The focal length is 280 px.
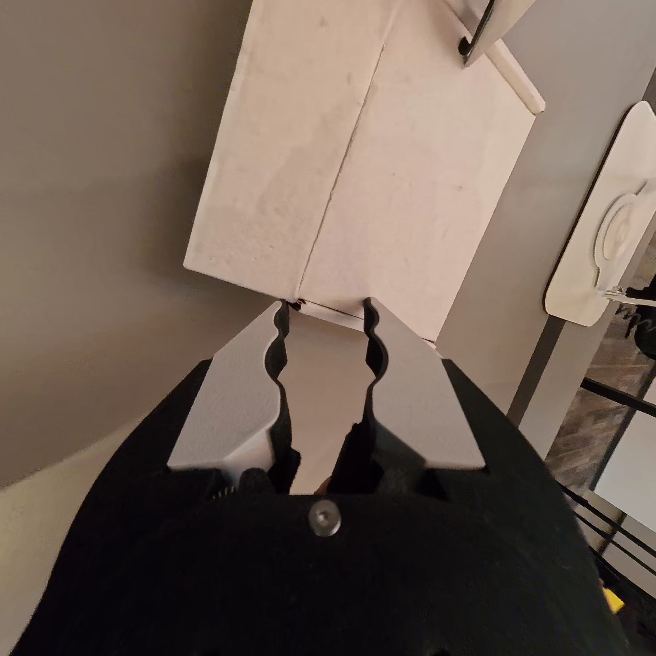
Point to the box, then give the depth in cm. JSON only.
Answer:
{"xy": [355, 177], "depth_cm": 12.8}

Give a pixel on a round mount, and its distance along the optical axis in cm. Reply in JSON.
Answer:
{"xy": [610, 213], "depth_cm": 31.1}

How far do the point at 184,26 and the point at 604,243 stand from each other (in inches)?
17.33

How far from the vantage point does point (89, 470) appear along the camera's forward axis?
0.17m

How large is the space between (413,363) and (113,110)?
0.549 ft

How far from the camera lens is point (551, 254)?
0.30m

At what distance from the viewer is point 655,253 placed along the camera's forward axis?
2.19m

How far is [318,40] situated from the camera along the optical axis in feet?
0.35

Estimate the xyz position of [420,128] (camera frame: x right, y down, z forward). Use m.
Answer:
(0.045, -0.096, 0.133)

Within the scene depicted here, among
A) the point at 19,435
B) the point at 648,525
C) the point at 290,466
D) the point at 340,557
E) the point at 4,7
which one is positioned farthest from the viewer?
the point at 648,525

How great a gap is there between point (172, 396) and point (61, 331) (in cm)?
11.1

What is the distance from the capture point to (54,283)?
0.13 metres

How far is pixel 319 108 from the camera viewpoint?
0.374 ft

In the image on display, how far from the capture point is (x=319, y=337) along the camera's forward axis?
20.6 centimetres

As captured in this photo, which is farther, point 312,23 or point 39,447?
point 39,447

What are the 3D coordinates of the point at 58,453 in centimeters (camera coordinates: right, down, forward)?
(-15.2, 7.1, 15.6)

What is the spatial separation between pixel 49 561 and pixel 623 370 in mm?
4092

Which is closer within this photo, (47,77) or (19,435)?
(47,77)

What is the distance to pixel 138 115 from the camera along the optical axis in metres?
0.13
